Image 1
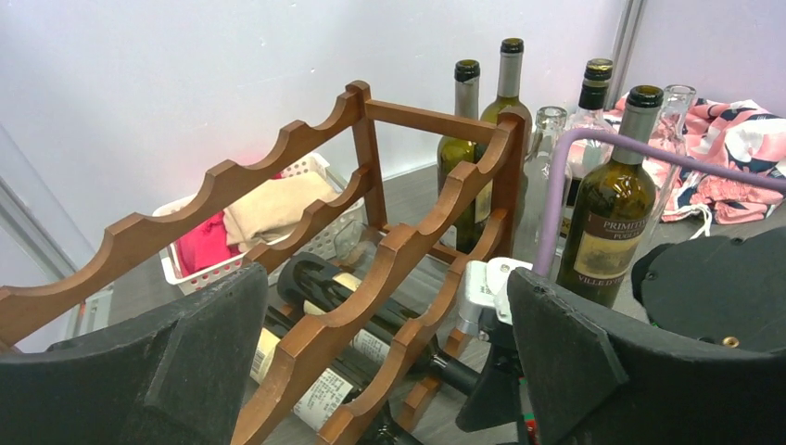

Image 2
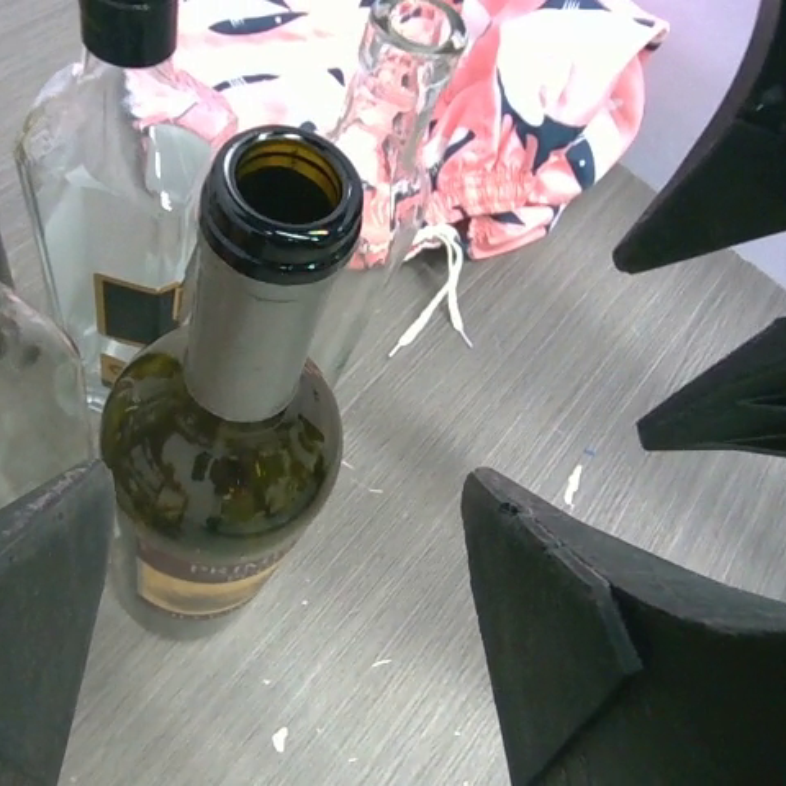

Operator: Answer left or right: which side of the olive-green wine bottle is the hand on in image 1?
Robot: left
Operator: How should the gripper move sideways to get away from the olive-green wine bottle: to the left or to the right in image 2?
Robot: right
